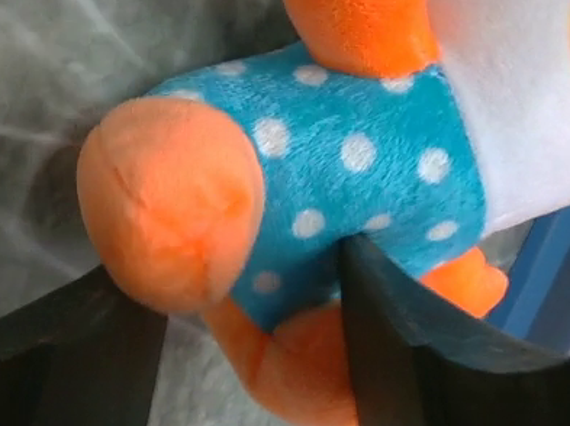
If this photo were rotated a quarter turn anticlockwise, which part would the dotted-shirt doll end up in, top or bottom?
top
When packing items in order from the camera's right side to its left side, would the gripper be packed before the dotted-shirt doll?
no
